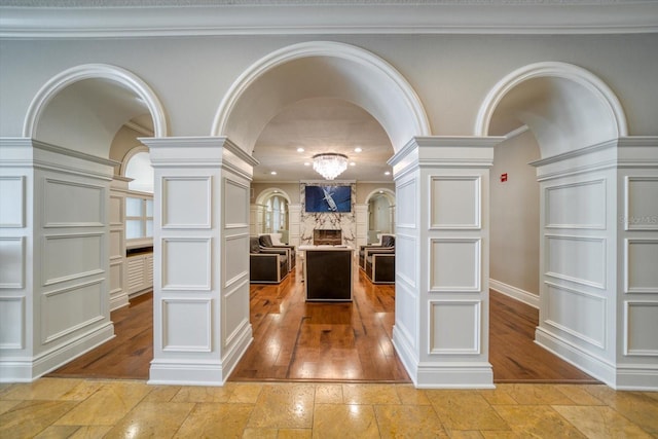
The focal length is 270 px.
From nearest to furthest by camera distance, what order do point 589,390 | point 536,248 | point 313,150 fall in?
1. point 589,390
2. point 536,248
3. point 313,150

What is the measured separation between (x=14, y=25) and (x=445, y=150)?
3.73 m

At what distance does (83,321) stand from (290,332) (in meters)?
2.12

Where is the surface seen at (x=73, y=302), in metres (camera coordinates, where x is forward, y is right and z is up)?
(2.64, -2.50, -0.82)

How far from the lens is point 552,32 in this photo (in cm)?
224

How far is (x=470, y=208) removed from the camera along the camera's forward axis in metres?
2.22

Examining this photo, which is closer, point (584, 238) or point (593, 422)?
point (593, 422)

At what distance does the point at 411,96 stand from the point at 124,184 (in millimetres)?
4456

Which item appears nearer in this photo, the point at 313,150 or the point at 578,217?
the point at 578,217

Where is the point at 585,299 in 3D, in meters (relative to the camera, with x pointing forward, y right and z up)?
(2.44, 2.31, -0.72)

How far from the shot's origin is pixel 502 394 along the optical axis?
2111 mm

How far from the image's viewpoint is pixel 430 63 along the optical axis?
2.29 meters

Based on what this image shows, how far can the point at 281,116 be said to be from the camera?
4.04 m

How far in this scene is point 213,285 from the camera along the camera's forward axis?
226cm

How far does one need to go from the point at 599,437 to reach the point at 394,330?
1621 millimetres

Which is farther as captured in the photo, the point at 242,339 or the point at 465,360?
the point at 242,339

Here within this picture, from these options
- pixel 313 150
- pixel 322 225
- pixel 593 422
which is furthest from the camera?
pixel 322 225

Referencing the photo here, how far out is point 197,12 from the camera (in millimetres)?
2246

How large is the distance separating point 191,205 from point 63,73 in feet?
5.15

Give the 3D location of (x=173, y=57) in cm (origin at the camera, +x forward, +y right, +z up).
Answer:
(231, -133, 139)

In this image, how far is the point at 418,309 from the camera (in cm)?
224

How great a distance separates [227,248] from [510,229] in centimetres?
471

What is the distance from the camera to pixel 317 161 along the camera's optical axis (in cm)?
630
